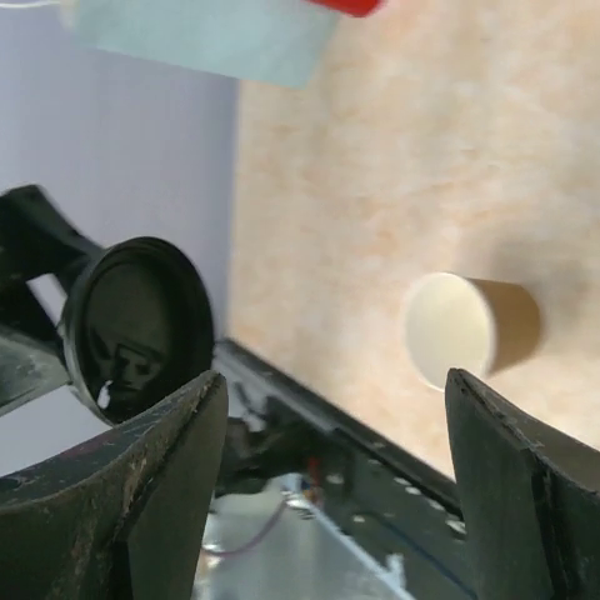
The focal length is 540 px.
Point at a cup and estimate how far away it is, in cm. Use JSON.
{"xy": [469, 318], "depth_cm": 37.6}
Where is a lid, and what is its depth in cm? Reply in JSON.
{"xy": [138, 319], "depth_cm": 25.1}
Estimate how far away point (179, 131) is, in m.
0.821
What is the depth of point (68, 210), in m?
0.753
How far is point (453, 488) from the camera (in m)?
0.525
